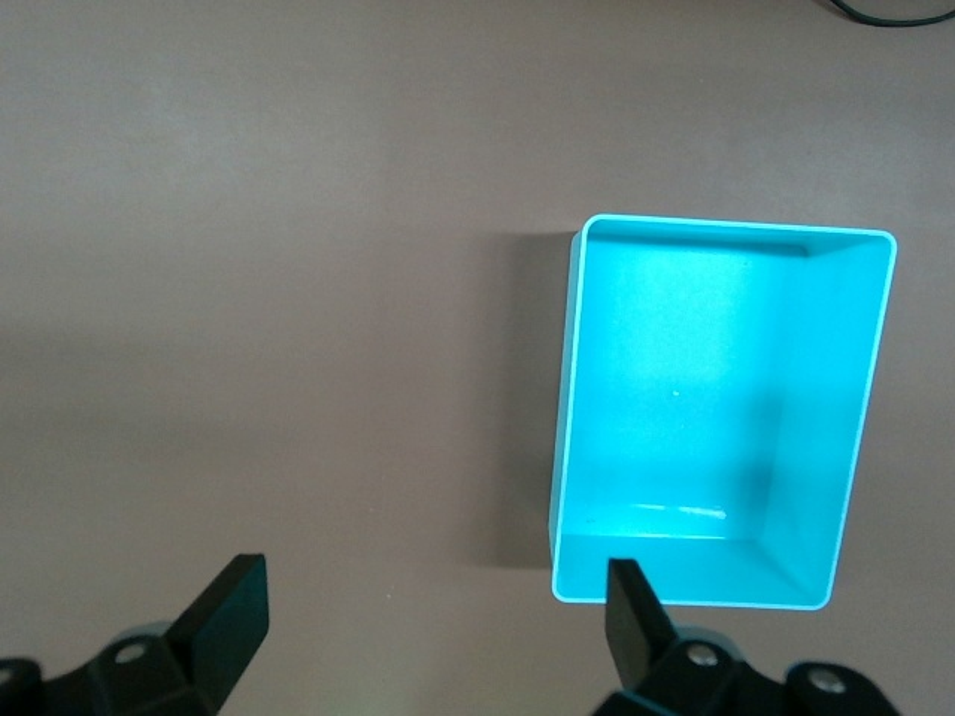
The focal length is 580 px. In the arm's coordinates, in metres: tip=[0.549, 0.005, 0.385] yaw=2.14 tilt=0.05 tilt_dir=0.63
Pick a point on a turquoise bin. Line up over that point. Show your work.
Turquoise bin: at (570, 391)
Going straight down, the gripper lands at: (464, 354)
Offset right in the image ≈ 0.084 m
Offset up in the image ≈ -0.015 m
Image right, in the arm's axes = (cos(yaw), sin(yaw)) = (cos(2.14), sin(2.14)) = (-0.539, 0.842)
Image up, in the arm's axes = (-sin(yaw), cos(yaw)) = (-0.842, -0.539)
Move = offset right * image right + offset up * image up = 0.084 * (-0.539, 0.842) + (-0.015) * (-0.842, -0.539) = (-0.033, 0.079) m
Goal = tip + move = (0.549, 0.005) + (-0.033, 0.079) = (0.516, 0.084) m
Length of the move = sqrt((-0.033)^2 + 0.079^2) = 0.086 m
Lined up to begin with (within 0.02 m)? 0.086 >= 0.02, so no
